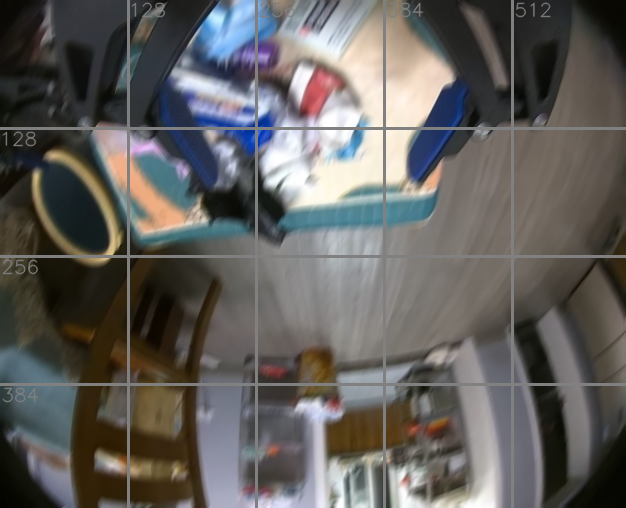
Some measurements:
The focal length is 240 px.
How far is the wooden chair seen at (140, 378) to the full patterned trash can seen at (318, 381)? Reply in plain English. A string stretched from the wooden chair seen at (140, 378) to the full patterned trash can seen at (318, 381) would measure 88.6 cm.
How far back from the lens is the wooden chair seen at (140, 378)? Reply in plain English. The camera is separated from the wooden chair seen at (140, 378) by 42.2 cm.
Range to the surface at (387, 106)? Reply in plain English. In this image, the depth of the surface at (387, 106) is roughly 23.8 cm.
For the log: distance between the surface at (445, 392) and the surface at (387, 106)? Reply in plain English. The segment joining the surface at (445, 392) and the surface at (387, 106) has a length of 233.3 cm.
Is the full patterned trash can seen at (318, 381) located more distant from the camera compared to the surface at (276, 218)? yes
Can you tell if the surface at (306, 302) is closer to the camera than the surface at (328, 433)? yes
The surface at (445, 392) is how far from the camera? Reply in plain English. The surface at (445, 392) sits 165.5 cm from the camera.
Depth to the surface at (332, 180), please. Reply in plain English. From the look of it, the surface at (332, 180) is 31.1 cm from the camera.
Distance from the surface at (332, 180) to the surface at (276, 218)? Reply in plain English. The surface at (276, 218) and the surface at (332, 180) are 9.0 cm apart.
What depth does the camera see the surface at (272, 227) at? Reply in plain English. The surface at (272, 227) appears at a camera distance of 25.3 cm.
